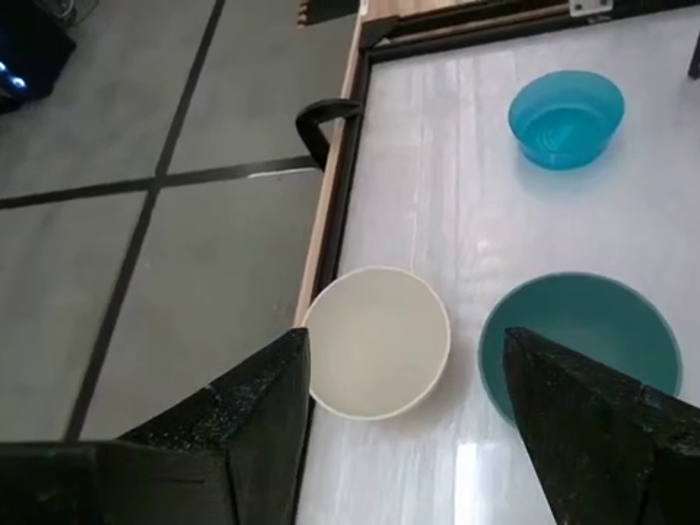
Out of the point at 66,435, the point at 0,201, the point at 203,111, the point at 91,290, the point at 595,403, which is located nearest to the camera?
the point at 595,403

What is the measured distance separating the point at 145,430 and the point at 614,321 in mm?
440

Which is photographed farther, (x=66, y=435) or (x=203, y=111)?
(x=203, y=111)

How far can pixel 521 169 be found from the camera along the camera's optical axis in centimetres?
56.2

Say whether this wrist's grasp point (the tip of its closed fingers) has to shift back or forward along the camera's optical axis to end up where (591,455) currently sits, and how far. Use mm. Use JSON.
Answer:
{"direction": "back", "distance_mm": 38}

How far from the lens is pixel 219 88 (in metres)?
2.50

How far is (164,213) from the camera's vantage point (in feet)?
7.16

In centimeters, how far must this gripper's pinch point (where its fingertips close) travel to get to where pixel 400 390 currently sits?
37.7

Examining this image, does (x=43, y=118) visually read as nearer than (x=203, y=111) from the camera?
No

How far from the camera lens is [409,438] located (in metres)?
0.47

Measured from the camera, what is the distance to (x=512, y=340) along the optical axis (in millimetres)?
100

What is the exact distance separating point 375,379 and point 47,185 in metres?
2.82

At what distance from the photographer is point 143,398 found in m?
1.73

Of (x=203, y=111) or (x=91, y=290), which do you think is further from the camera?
(x=203, y=111)

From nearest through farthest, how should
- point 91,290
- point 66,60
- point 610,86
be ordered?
point 610,86 → point 91,290 → point 66,60

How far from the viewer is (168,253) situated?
80.78 inches

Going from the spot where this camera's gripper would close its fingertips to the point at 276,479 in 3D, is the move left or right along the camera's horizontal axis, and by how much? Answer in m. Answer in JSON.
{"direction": "left", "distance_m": 0.026}

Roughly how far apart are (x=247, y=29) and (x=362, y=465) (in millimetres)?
2731

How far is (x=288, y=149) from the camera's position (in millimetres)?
2085

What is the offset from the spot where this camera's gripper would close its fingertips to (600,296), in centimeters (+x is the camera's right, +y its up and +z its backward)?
(20.8, -1.0, -30.0)

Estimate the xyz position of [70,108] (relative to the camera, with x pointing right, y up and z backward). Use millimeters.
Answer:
(-1735, 957, -2975)

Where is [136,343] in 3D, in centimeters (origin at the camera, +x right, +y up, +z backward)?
(-84.0, -31.9, -187.4)

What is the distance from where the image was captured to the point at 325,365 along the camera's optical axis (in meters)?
0.47

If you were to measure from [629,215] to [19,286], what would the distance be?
264.4 centimetres

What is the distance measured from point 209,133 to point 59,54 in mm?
1648

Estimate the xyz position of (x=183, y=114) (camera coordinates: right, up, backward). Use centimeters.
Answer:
(-87.4, 77.6, -250.4)

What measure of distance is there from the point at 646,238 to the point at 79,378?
2043mm
